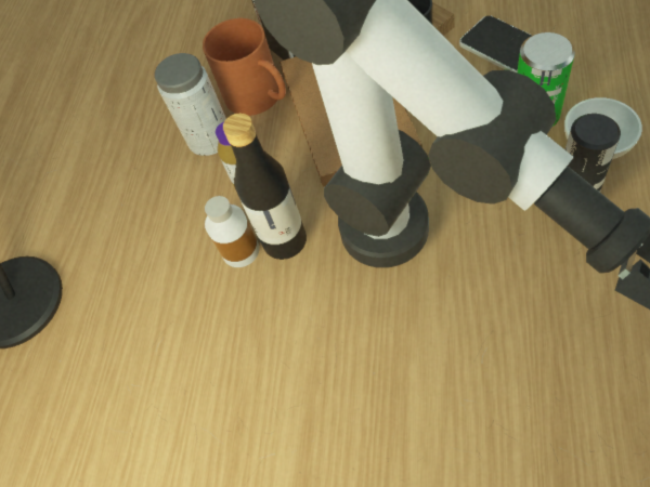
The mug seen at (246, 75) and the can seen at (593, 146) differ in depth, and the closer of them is the can.
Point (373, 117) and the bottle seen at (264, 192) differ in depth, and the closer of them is point (373, 117).
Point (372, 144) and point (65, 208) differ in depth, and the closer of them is point (372, 144).
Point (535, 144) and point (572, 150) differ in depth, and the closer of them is point (535, 144).
